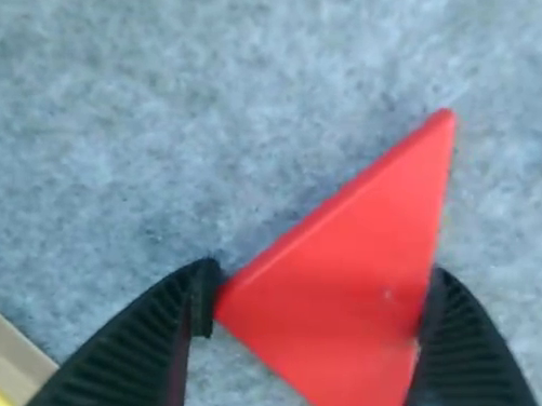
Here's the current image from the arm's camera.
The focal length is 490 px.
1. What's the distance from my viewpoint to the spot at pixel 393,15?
It's 93 millimeters away.
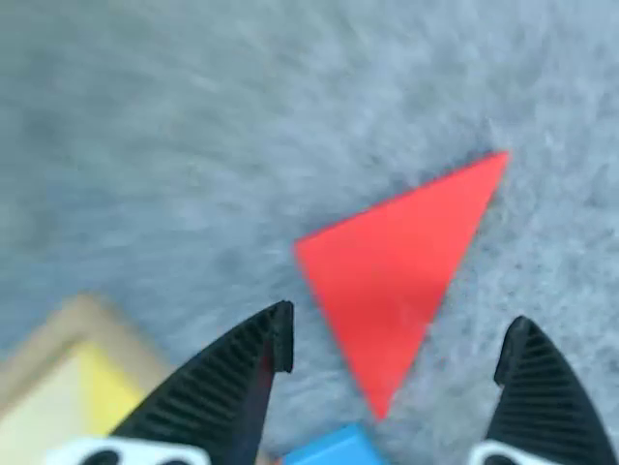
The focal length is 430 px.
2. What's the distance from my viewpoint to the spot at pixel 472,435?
It's 156 millimeters away.
